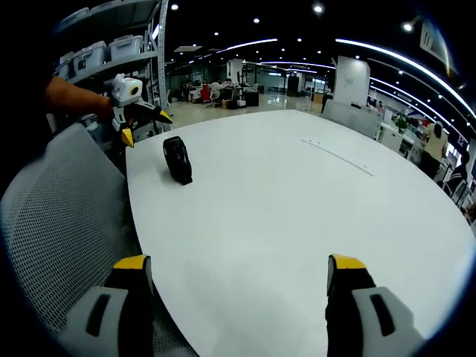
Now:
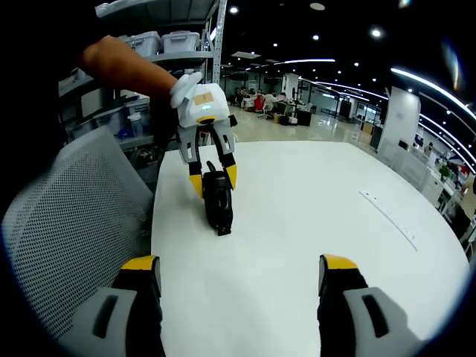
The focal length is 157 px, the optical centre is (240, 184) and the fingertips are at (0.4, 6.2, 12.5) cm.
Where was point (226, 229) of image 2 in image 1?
[187, 179]
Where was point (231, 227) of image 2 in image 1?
[192, 177]
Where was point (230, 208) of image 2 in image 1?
[187, 161]
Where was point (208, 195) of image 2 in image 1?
[168, 152]
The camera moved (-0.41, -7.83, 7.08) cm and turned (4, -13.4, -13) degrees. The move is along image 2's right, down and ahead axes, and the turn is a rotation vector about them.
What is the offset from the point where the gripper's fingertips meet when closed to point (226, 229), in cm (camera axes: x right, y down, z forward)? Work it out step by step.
In image 1: (187, 179)
Lens distortion: small
Corrected for the turn = (187, 179) rotated by (-4, 13.4, 13) degrees = (226, 183)
Parallax in y = 183 - 229 = -46 px
Pixels from centre = 183 - 184 = -1 px
Depth = (focal length * move down - pixels from centre * move ahead) / parallax = (157 * (-7.83) - (-1) * 7.08) / (-46) = (-1229.31 - (-7.08)) / (-46) = -1222.23 / (-46) = 26.6 cm
Right of the camera ≈ -2.4 cm
Down from the camera ≈ 7.9 cm
Offset = (right, down, depth) - fingertips = (-2.4, 7.9, 26.6) - (0.4, 6.2, 12.5) = (-2.8, 1.7, 14.1) cm
Between the fingers? no
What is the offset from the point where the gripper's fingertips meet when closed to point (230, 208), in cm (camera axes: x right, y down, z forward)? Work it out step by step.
In image 1: (187, 161)
Lens distortion: small
Corrected for the turn = (187, 161) rotated by (-4, 13.4, 13) degrees = (230, 166)
Parallax in y = 166 - 208 = -42 px
Pixels from centre = 166 - 184 = -18 px
Depth = (focal length * move down - pixels from centre * move ahead) / parallax = (157 * (-7.83) - (-18) * 7.08) / (-42) = (-1229.31 - (-127.44)) / (-42) = -1101.87 / (-42) = 26.2 cm
Right of the camera = (x - centre x) * depth / focal length = (230 - 240) * 26.2 / 157 = -1.7 cm
Down from the camera = (y - centre y) * depth / focal length = (208 - 184) * 26.2 / 157 = 4.0 cm
Offset = (right, down, depth) - fingertips = (-1.7, 4.0, 26.2) - (0.4, 6.2, 12.5) = (-2.1, -2.2, 13.7) cm
Between the fingers? no
